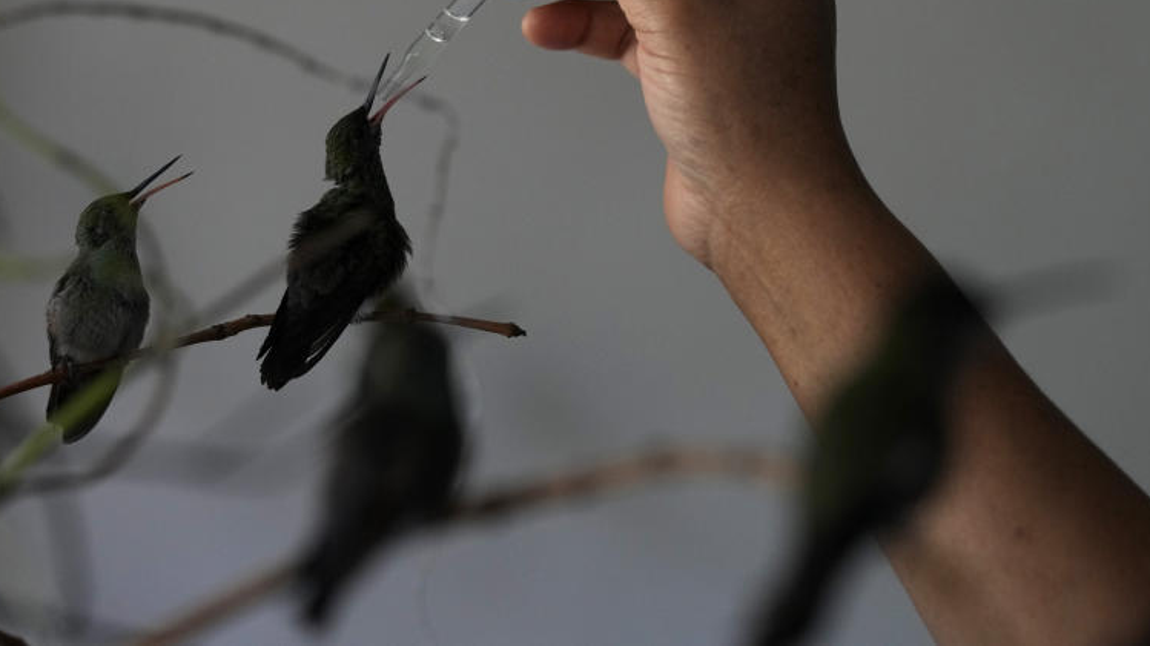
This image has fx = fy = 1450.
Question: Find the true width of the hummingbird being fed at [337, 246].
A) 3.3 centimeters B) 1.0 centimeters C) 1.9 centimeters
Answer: A) 3.3 centimeters

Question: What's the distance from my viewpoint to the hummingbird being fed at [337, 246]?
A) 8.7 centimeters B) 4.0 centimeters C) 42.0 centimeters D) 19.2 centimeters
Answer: C) 42.0 centimeters

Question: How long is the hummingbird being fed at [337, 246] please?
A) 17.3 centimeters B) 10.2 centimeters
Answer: B) 10.2 centimeters

